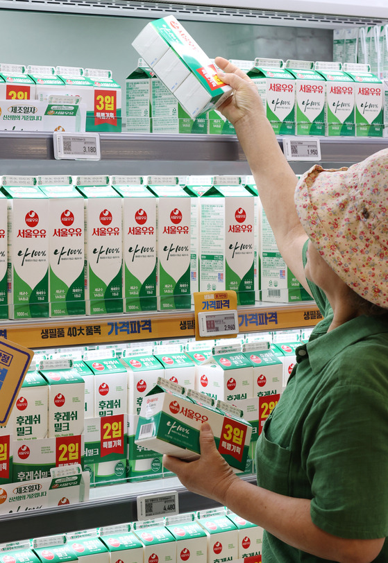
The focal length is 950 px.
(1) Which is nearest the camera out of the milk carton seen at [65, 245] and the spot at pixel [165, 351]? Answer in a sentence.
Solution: Of the spot at pixel [165, 351] and the milk carton seen at [65, 245], the one nearer the lens is the milk carton seen at [65, 245].
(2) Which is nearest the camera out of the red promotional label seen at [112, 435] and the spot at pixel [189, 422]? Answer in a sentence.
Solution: Of the spot at pixel [189, 422] and the red promotional label seen at [112, 435], the one nearer the lens is the spot at pixel [189, 422].
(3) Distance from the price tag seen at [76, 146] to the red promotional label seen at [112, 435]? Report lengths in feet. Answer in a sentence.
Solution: From the red promotional label seen at [112, 435] to the price tag seen at [76, 146] it is 1.7 feet.
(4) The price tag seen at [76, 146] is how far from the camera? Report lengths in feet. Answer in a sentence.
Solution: The range from the camera to the price tag seen at [76, 146] is 5.0 feet.
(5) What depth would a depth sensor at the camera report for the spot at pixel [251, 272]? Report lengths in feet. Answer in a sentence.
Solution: The camera sees the spot at pixel [251, 272] at a depth of 5.8 feet.
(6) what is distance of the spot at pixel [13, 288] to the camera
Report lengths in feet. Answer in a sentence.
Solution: The distance between the lens and the spot at pixel [13, 288] is 5.2 feet.
